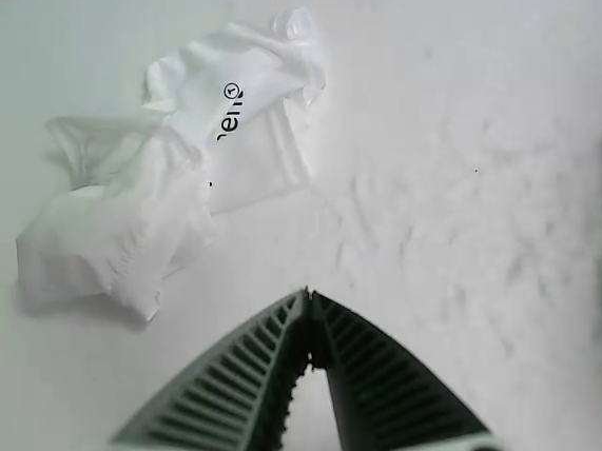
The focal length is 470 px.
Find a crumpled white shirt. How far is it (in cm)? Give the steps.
Location: (180, 163)
Edge pixels: (18, 266), (318, 98)
Apparent span = √((318 − 18)² + (266 − 98)²) = 344 px
Actual span ≈ 22.6 cm
Distance = focal length × actual span ÷ apparent span = 470 × 22.6 ÷ 344 = 30.9 cm
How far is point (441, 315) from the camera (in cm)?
29.3
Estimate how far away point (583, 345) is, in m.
0.28
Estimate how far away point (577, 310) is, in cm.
28.2
